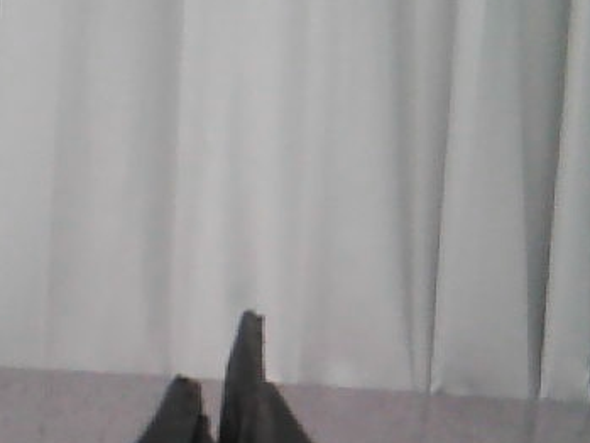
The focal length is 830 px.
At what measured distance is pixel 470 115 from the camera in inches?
30.34

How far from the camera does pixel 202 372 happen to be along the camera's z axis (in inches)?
31.23

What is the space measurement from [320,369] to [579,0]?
409 mm

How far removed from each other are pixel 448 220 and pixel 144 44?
323 millimetres

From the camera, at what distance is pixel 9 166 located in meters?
0.750

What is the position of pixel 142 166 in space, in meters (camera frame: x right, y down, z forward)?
(-0.141, -0.051, 0.762)

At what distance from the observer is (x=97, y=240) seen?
30.20 inches

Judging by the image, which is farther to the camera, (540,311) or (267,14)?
(540,311)

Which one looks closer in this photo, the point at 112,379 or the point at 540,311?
the point at 112,379

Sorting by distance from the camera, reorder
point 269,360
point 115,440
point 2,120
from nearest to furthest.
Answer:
point 115,440 < point 2,120 < point 269,360

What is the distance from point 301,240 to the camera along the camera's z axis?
2.565 ft

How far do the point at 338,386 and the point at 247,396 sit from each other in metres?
0.709

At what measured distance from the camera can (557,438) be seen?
715 mm

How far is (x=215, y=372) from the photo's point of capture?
79.5 cm

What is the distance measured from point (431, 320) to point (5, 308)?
40.7 centimetres

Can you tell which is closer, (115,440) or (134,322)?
(115,440)

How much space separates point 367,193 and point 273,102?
0.401 feet

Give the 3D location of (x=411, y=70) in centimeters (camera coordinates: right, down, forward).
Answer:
(10.6, -13.8, 77.6)

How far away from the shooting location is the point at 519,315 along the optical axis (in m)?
0.811

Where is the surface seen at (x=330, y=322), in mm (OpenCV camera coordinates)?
(34, 97, 796)

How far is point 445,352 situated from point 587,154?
225 mm

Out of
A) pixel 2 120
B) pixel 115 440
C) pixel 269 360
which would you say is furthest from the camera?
pixel 269 360

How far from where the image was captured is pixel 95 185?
29.93 inches
